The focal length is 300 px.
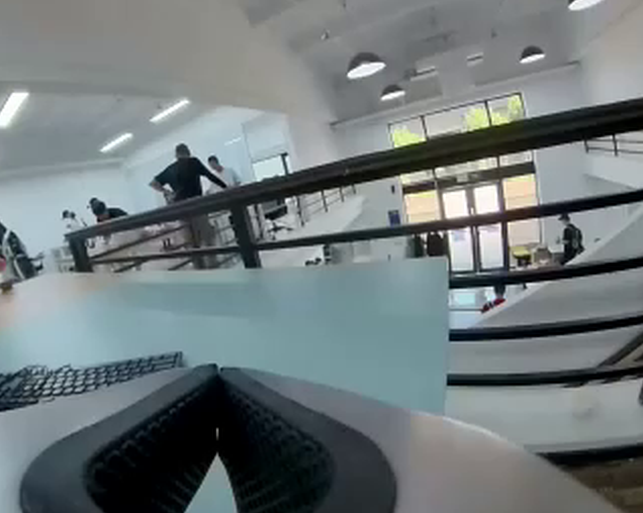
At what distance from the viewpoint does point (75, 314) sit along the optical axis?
75.1 cm

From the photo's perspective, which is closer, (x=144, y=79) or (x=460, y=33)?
(x=144, y=79)

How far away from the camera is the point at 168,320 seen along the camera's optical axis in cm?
67.4

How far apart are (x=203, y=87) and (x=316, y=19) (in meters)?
2.691

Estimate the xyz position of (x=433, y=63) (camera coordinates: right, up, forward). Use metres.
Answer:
(2.501, 3.762, 5.676)

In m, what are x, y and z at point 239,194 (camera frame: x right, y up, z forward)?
(-0.293, 0.226, 1.076)

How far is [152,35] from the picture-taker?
2255mm

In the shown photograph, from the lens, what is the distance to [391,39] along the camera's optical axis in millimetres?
5258

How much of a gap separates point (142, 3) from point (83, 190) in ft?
15.740

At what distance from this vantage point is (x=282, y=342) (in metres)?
0.519

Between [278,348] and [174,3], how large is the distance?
153.94 inches

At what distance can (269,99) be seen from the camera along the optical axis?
4.423m

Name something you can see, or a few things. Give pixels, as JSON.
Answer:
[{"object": "keyboard", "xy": [55, 384]}]

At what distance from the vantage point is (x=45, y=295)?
100.6 cm

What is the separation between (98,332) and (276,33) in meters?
5.546

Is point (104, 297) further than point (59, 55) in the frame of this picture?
No

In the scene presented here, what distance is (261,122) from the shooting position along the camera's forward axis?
5381mm
